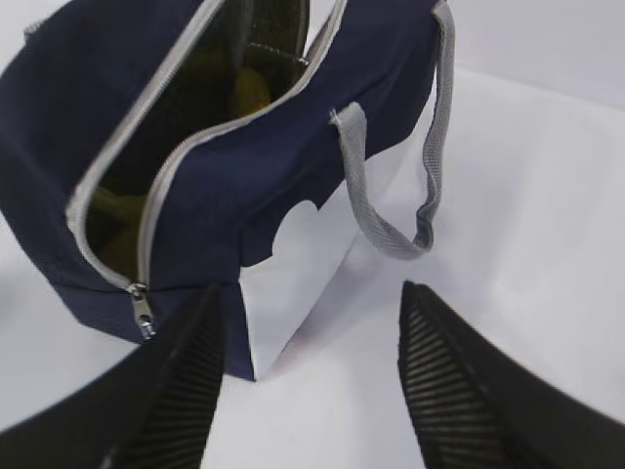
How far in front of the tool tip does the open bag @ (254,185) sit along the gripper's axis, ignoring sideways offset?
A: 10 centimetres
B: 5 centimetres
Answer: A
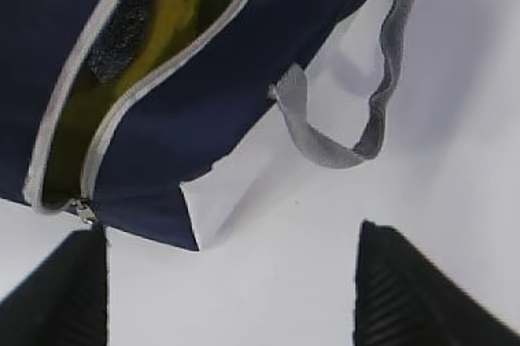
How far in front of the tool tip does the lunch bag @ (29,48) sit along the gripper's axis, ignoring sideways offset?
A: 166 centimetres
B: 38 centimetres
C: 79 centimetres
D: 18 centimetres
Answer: D
